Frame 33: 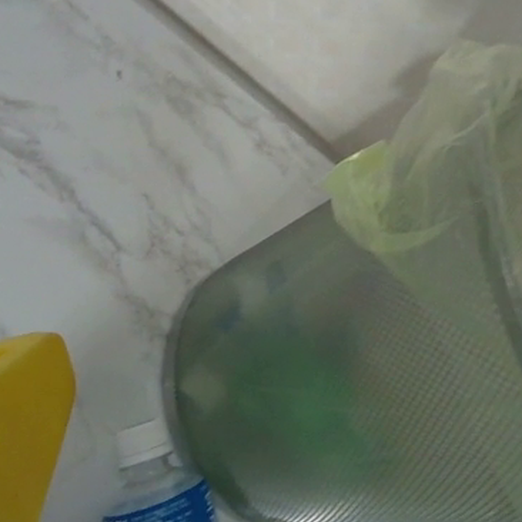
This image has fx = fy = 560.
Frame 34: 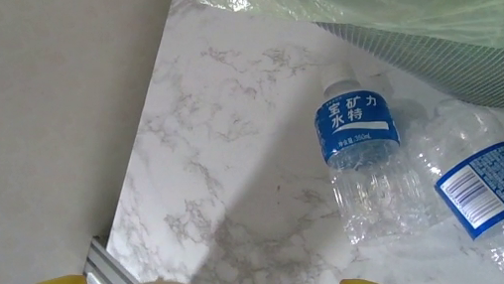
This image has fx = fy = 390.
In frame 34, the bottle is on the right.
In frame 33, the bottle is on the left.
